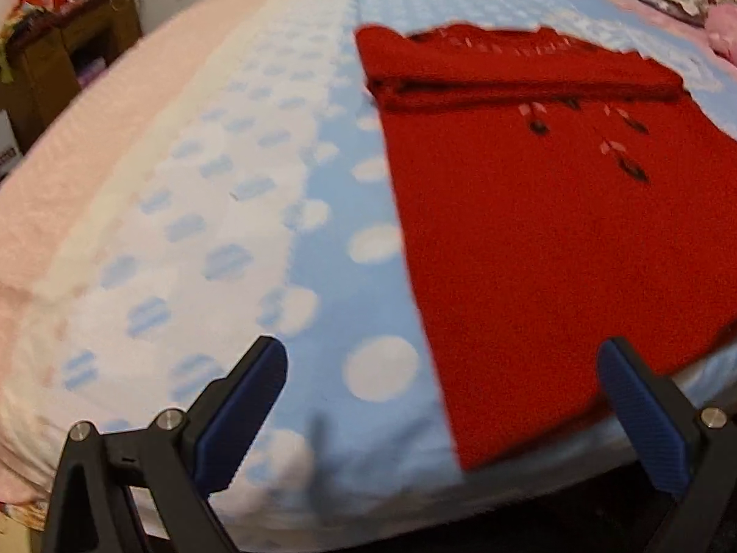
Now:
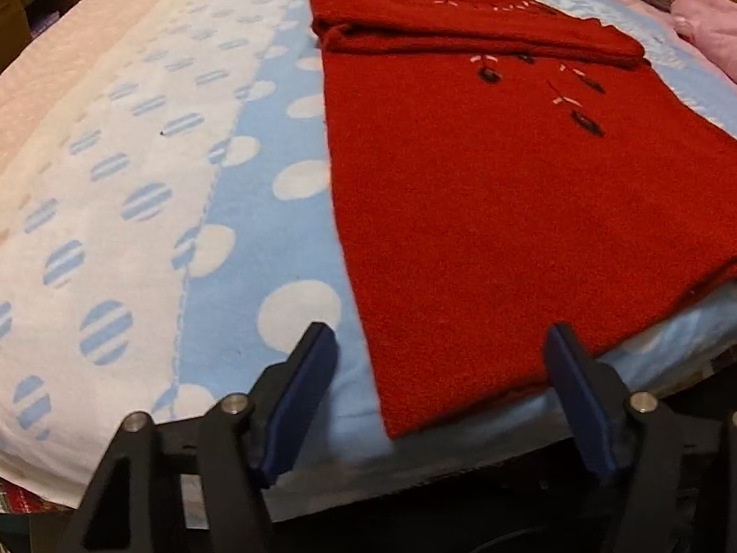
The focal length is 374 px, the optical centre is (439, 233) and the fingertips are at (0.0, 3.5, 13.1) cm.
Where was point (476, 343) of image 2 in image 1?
[535, 387]
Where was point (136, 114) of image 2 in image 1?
[205, 175]
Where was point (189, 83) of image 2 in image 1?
[254, 145]
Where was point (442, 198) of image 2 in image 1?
[503, 255]
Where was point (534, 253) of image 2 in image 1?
[587, 302]
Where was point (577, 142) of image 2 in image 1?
[624, 190]
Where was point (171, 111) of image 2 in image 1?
[240, 174]
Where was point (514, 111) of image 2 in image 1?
[564, 161]
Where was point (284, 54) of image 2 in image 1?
[343, 114]
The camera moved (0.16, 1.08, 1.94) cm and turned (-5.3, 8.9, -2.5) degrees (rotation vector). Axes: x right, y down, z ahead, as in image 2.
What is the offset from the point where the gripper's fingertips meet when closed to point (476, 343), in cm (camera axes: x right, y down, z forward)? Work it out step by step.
In image 1: (535, 387)
Lens distortion: too large to triangulate
Depth by eye ~ 11.4 cm
Right of the camera = (x - centre x) * depth / focal length = (476 - 439) * 11.4 / 374 = 1.1 cm
Down from the camera = (y - centre y) * depth / focal length = (343 - 233) * 11.4 / 374 = 3.4 cm
Offset = (right, down, depth) - fingertips = (1.1, 3.4, 11.4) - (0.0, 3.5, 13.1) = (1.1, -0.1, -1.7) cm
Is that point where the fingertips would close? yes
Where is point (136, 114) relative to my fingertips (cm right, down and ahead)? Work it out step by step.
In image 1: (205, 175)
Lens distortion: too large to triangulate
Depth by eye ~ 19.4 cm
Right of the camera ~ -22.0 cm
Down from the camera ~ -8.7 cm
Offset = (right, down, depth) - fingertips = (-22.0, -8.7, 19.4) - (0.0, 3.5, 13.1) = (-22.0, -12.2, 6.3) cm
Is that point where the fingertips would close? no
